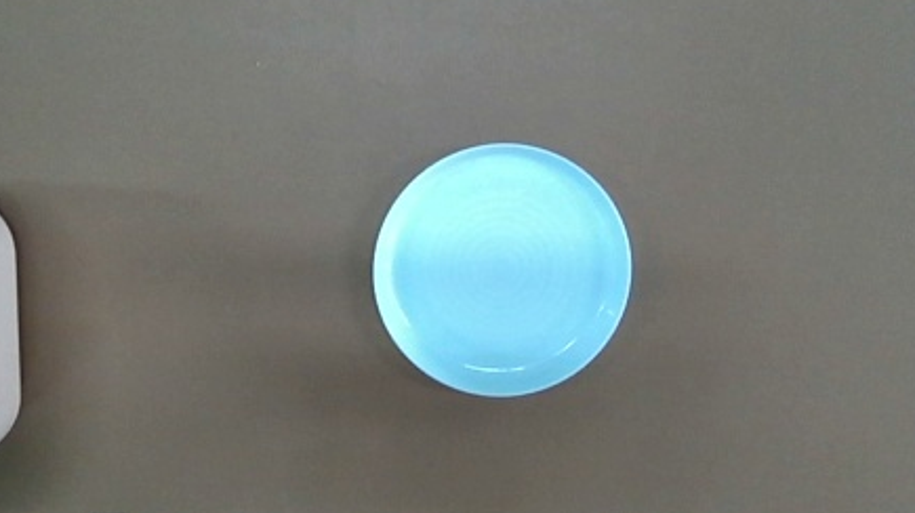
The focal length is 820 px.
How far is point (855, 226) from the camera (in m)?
0.601
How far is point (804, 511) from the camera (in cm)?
63.4
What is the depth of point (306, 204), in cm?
59.2
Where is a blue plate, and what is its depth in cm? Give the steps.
Pixel: (501, 257)
Edges: (375, 270), (629, 270)
Size in the image = 629 - 375 = 254 px
Real size ≈ 18.3 cm
Depth = focal length · real size / size in the image = 820 · 18.3 / 254 = 59.1 cm
